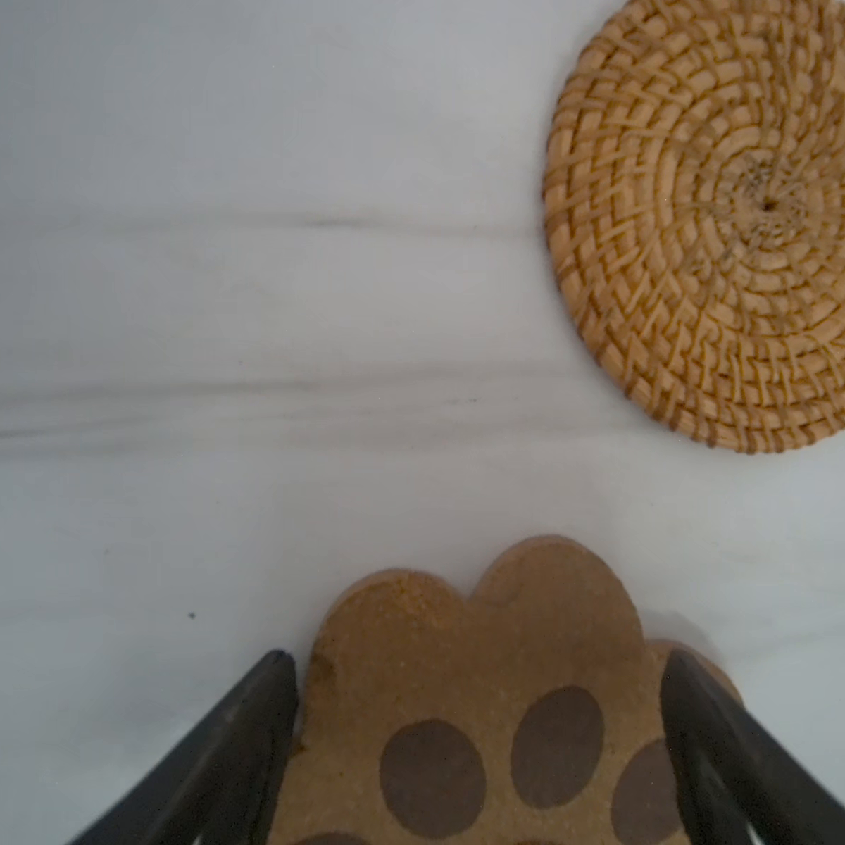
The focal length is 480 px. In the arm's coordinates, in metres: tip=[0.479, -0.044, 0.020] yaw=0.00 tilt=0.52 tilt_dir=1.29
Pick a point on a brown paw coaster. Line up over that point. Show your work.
Brown paw coaster: at (483, 729)
Where the gripper would land: (471, 676)
Gap right in the image: about 0.002 m
Gap up in the image: about -0.010 m
Image right, in the arm's axes = (cos(yaw), sin(yaw)) = (cos(0.00), sin(0.00)) = (1.000, 0.000)
Image up, in the arm's axes = (-sin(yaw), cos(yaw)) = (0.000, 1.000)
Move = gap right * image right + gap up * image up = 0.002 * (1.000, 0.000) + (-0.010) * (0.000, 1.000) = (0.002, -0.010) m
New position = tip + move = (0.479, -0.044) + (0.002, -0.010) = (0.481, -0.054) m
Distance to move = sqrt(0.002^2 + (-0.010)^2) = 0.010 m
Lined up to begin with (within 0.02 m)? 0.010 < 0.02, so yes
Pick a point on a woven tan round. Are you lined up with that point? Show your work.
Woven tan round: at (746, 191)
Where the gripper would land: (471, 676)
Gap right in the image: about 0.066 m
Gap up in the image: about 0.101 m
Image right, in the arm's axes = (cos(yaw), sin(yaw)) = (cos(0.00), sin(0.00)) = (1.000, 0.000)
Image up, in the arm's axes = (-sin(yaw), cos(yaw)) = (0.000, 1.000)
Move = gap right * image right + gap up * image up = 0.066 * (1.000, 0.000) + 0.101 * (0.000, 1.000) = (0.066, 0.101) m
New position = tip + move = (0.479, -0.044) + (0.066, 0.101) = (0.545, 0.057) m
Distance to move = sqrt(0.066^2 + 0.101^2) = 0.121 m
Lined up (within 0.02 m)? 0.121 >= 0.02, so no
